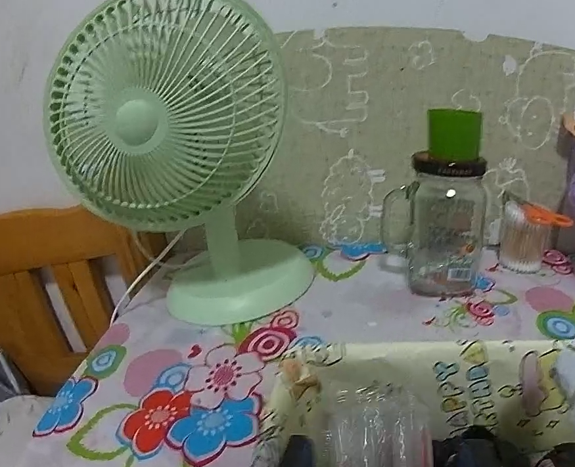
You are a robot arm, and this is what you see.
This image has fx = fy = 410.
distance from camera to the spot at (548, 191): 451 millimetres
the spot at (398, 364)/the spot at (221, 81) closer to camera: The spot at (398, 364)
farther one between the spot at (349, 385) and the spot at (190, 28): The spot at (190, 28)
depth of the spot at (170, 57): 269 millimetres
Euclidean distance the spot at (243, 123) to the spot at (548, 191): 397 millimetres
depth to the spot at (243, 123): 299 millimetres
